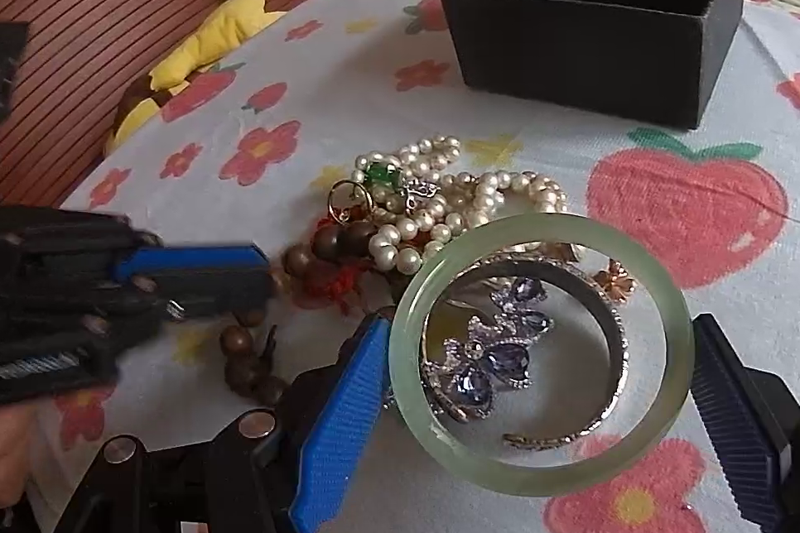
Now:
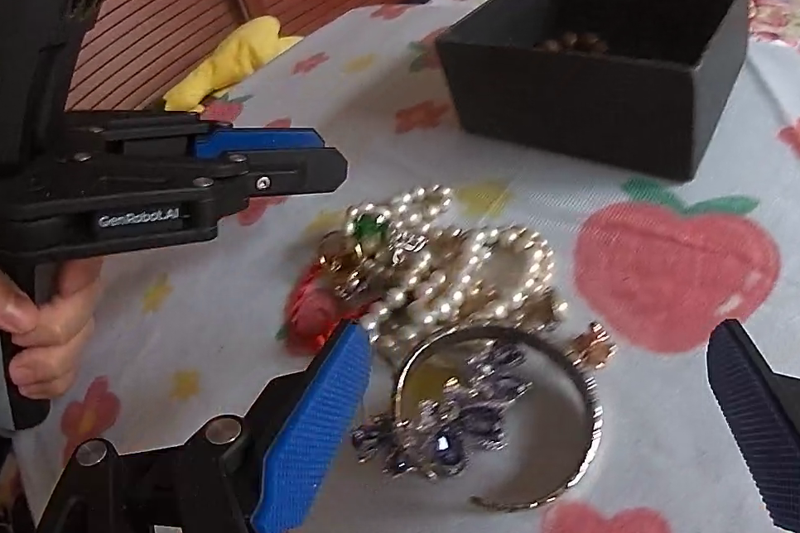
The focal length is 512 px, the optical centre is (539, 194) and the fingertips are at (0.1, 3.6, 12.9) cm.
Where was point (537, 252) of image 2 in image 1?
[550, 195]
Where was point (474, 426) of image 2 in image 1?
[499, 364]
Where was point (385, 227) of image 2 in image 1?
[395, 175]
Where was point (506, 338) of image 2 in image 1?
[526, 275]
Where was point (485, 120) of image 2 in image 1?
[490, 74]
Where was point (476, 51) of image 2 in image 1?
[484, 3]
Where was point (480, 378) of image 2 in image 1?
[503, 316]
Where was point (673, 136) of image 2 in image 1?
[681, 83]
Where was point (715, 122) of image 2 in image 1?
[715, 76]
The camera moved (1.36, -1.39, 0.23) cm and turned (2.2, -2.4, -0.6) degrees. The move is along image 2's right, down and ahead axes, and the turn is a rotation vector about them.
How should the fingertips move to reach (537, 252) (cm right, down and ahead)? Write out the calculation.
Same point in image 1: (550, 195)
Lens distortion: small
With the camera's turn undone = (550, 195) rotated by (-2.2, 2.4, 0.6) degrees = (571, 215)
Shift in y = 215 - 252 = -37 px
Pixels from centre = 215 - 194 = 21 px
Depth = (focal length × move down - pixels from centre × move ahead) / shift = (512 × (-1.39) - 21 × 0.23) / (-37) = (-711.68 - 4.83) / (-37) = -716.51 / (-37) = 19.4 cm
Right of the camera = (x - centre x) × depth / focal length = (537 - 539) × 19.4 / 512 = -0.1 cm
Down from the camera = (y - centre y) × depth / focal length = (252 - 194) × 19.4 / 512 = 2.2 cm
Offset = (right, down, depth) - fingertips = (-0.1, 2.2, 19.4) - (0.1, 3.6, 12.9) = (-0.2, -1.4, 6.5) cm
Between the fingers? no
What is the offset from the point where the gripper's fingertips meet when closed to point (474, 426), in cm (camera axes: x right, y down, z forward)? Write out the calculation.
Same point in image 1: (499, 364)
Lens distortion: too large to triangulate
Estimated depth ≈ 13.8 cm
Right of the camera ≈ -1.9 cm
Down from the camera ≈ 6.8 cm
Offset = (right, down, depth) - fingertips = (-1.9, 6.8, 13.8) - (0.1, 3.6, 12.9) = (-2.0, 3.2, 0.9) cm
Between the fingers? no
